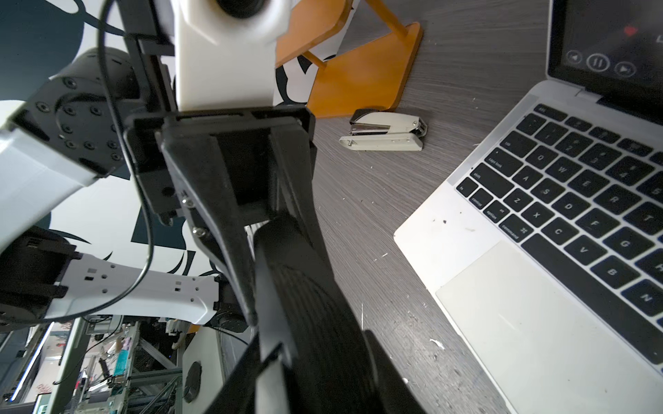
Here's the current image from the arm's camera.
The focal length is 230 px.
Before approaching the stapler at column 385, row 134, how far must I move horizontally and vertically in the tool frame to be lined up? Right 3.8 inches and up 1.0 inches
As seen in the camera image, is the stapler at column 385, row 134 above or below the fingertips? Above
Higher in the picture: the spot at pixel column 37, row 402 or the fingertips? The fingertips
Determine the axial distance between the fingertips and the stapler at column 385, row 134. Approximately 11.6 inches
